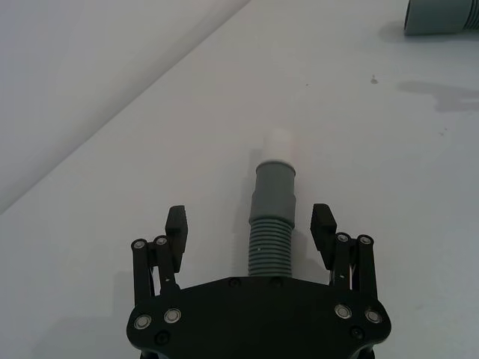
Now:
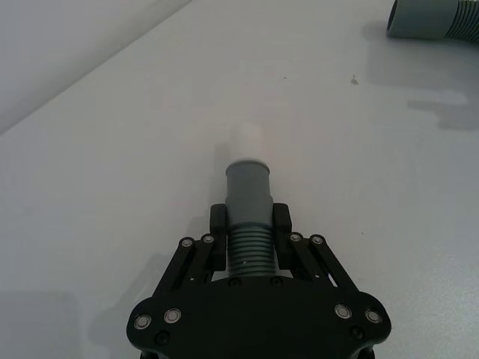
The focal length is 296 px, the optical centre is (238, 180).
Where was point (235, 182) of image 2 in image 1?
[266, 178]
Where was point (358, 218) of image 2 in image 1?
[383, 205]
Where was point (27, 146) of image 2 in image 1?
[90, 162]
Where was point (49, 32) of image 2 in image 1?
[103, 67]
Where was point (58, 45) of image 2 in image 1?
[110, 77]
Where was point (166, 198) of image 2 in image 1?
[207, 198]
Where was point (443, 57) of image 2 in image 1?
[463, 49]
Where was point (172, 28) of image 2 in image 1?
[203, 52]
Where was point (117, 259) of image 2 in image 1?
hidden
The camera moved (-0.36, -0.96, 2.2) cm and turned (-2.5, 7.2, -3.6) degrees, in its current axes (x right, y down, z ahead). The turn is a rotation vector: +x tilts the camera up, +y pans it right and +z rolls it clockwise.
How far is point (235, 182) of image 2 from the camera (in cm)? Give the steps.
Match in image 1: (266, 178)
Lens distortion: small
Corrected for the turn = (266, 178) rotated by (2.5, -7.2, 3.6) degrees = (229, 166)
Parallax in y = 166 - 182 = -16 px
Pixels from centre = 166 - 180 = -14 px
Depth = (focal length * move down - pixels from centre * move ahead) / parallax = (296 * (-0.96) - (-14) * 2.2) / (-16) = (-284.16 - (-30.8)) / (-16) = -253.36 / (-16) = 15.8 cm
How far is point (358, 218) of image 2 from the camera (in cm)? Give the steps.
Match in image 1: (383, 205)
Lens distortion: small
Corrected for the turn = (383, 205) rotated by (2.5, -7.2, 3.6) degrees = (338, 199)
Parallax in x = 338 - 358 = -20 px
Pixels from centre = 338 - 238 = 100 px
Depth = (focal length * move right - pixels from centre * move ahead) / parallax = (296 * (-0.36) - 100 * 2.2) / (-20) = (-106.56 - 220) / (-20) = -326.56 / (-20) = 16.3 cm
